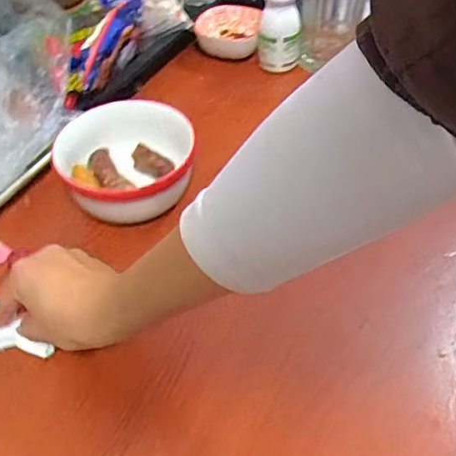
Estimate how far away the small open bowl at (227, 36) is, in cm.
67.3
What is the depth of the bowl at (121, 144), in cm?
47.5
